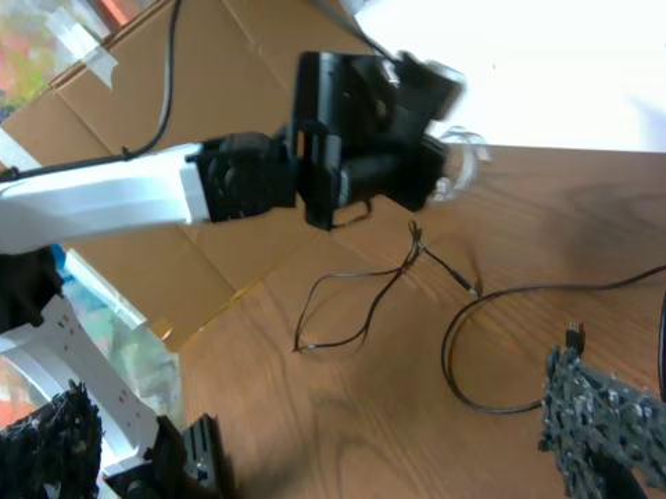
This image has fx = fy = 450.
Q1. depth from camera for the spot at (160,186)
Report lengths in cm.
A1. 33.7 centimeters.

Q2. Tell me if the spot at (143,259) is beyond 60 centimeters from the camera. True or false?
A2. True.

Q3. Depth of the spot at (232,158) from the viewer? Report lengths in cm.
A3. 33.4 centimeters.

